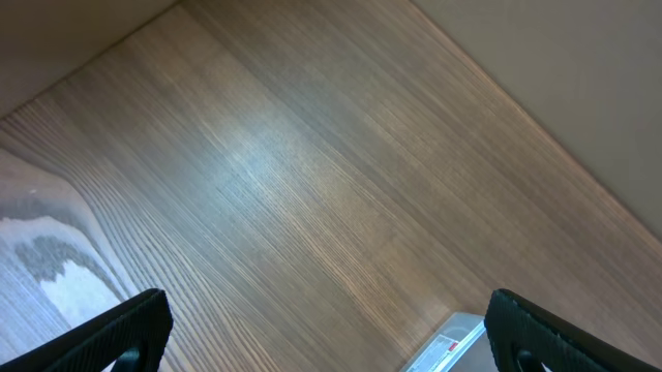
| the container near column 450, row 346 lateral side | right |
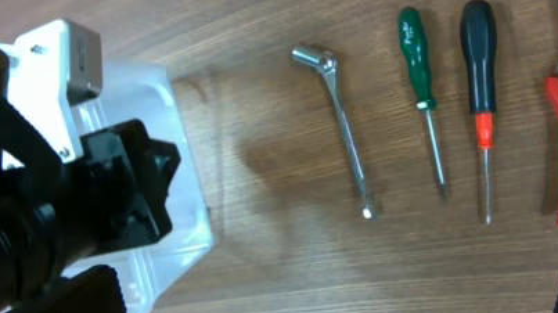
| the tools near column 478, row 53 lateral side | right |
